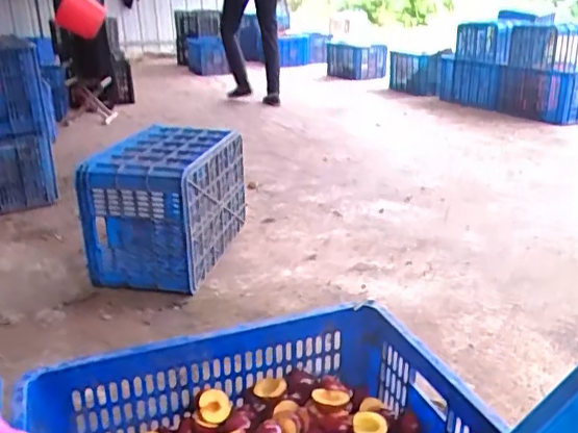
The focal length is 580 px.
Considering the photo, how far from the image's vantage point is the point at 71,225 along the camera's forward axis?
6.840 ft

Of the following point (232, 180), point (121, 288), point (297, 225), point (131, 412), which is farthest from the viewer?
point (297, 225)

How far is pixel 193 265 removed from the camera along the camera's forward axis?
1588 millimetres

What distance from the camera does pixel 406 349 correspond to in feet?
2.813

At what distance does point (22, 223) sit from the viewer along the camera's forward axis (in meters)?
2.088

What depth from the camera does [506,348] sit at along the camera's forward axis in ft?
4.447

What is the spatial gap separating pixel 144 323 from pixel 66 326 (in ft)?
0.653

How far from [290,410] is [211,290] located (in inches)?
31.76

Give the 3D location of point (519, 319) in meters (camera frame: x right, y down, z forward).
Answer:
(0.577, 0.257, 1.455)

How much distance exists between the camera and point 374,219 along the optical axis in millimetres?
2011

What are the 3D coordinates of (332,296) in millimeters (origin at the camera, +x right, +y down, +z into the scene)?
(123, 223, 1628)

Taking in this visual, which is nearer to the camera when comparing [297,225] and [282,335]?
[282,335]

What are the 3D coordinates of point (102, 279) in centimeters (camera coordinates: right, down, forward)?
(-51.8, 17.5, 161.6)

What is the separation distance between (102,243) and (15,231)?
625 millimetres

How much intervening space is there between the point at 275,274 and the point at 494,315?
24.04 inches

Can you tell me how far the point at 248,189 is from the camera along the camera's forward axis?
2.456m

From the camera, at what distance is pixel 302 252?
6.304 feet

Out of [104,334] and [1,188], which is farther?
[1,188]

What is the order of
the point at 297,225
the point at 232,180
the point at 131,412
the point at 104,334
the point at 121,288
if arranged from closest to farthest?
the point at 131,412 → the point at 104,334 → the point at 121,288 → the point at 232,180 → the point at 297,225

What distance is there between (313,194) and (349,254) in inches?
22.69

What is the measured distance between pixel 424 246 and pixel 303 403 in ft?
3.500

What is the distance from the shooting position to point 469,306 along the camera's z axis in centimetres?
147.7

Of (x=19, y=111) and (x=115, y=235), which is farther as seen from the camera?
(x=19, y=111)
